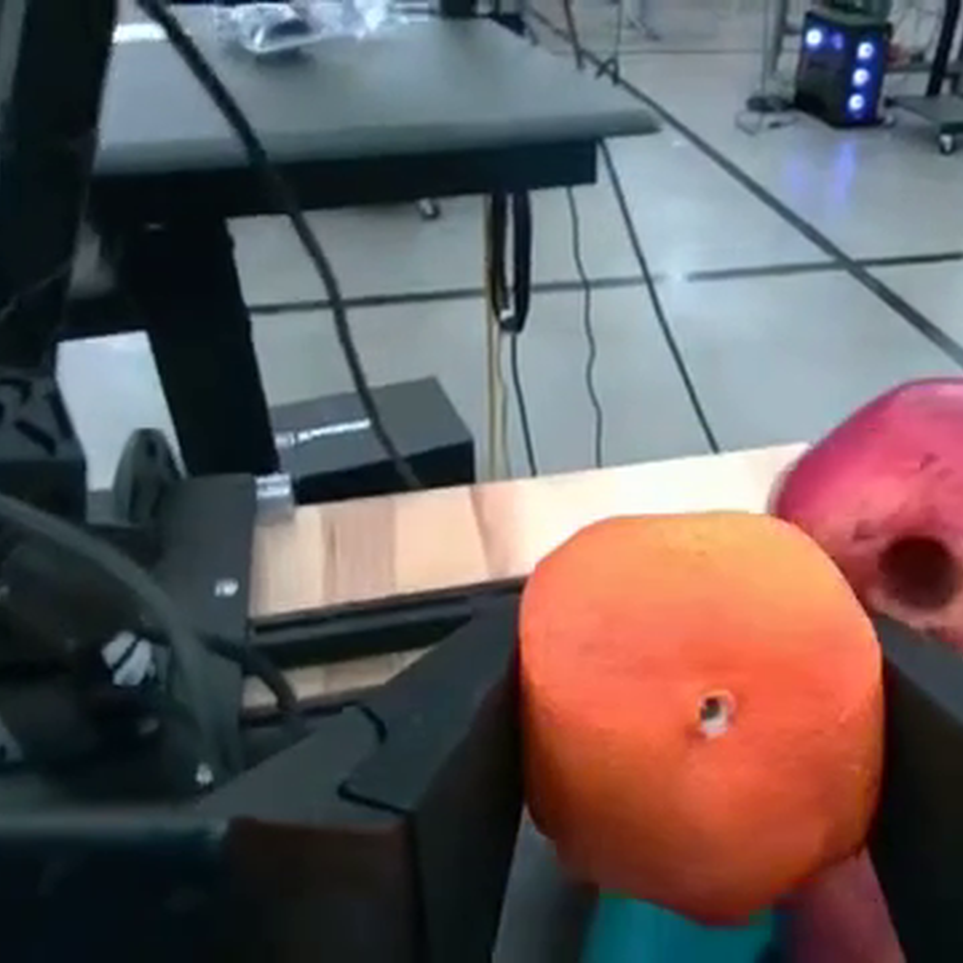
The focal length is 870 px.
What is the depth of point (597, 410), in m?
2.25
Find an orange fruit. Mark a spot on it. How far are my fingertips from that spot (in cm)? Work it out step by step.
Where the fingertips would meet: at (686, 637), depth ≈ 10.9 cm
Orange fruit: at (702, 664), depth ≈ 7.8 cm
Forward = object depth − fingertip depth = 7.8 − 10.9 = -3.1 cm
Right of the fingertips ≈ -0.2 cm
Down from the fingertips ≈ -0.3 cm
Distance = √(forward² + right² + down²) = √((-3.1)² + (-0.2)² + (-0.3)²) = 3.1 cm
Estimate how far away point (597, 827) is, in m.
0.08
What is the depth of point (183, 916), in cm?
3.6
